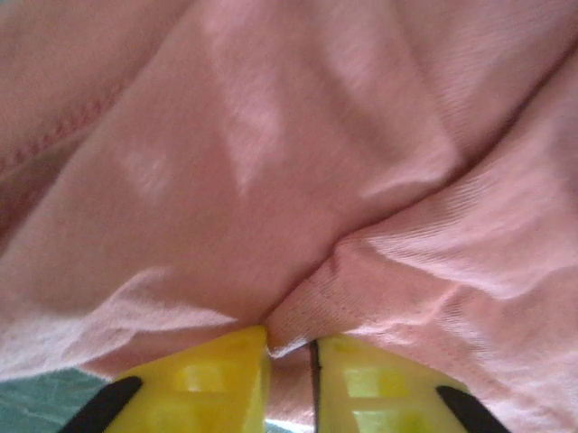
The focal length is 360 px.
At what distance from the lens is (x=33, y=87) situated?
67mm

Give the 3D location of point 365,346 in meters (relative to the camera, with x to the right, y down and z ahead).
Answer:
(0.018, 0.029, 0.079)

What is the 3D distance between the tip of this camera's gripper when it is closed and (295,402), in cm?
1.8

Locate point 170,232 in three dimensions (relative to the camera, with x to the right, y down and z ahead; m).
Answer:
(-0.026, 0.003, 0.080)

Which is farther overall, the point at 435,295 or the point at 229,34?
the point at 435,295

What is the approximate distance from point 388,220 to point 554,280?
59 millimetres

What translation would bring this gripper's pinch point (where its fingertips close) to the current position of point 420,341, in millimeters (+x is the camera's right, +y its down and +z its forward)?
(38, 1, 9)

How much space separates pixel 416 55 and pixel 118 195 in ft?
0.22

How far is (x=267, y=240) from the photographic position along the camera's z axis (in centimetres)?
8.8

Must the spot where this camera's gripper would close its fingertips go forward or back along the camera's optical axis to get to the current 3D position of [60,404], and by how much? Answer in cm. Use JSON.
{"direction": "forward", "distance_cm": 2.0}

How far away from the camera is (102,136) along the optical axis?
69mm

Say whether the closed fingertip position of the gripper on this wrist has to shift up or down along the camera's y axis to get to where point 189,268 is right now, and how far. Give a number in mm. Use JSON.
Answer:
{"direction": "up", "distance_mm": 23}

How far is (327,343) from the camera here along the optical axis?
0.08 meters

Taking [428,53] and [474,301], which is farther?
[474,301]

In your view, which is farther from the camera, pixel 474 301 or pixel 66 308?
pixel 474 301

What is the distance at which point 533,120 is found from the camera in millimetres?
78

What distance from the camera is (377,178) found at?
0.268 ft

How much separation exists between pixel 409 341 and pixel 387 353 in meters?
0.03

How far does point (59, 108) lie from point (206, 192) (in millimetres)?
33

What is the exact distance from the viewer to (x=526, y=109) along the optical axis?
79 millimetres

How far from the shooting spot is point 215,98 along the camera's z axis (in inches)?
2.77

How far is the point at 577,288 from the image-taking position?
10.3cm

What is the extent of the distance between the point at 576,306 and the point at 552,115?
62mm

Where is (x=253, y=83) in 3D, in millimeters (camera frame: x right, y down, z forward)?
(-6, -27, 70)

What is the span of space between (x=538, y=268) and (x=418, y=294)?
0.116 ft
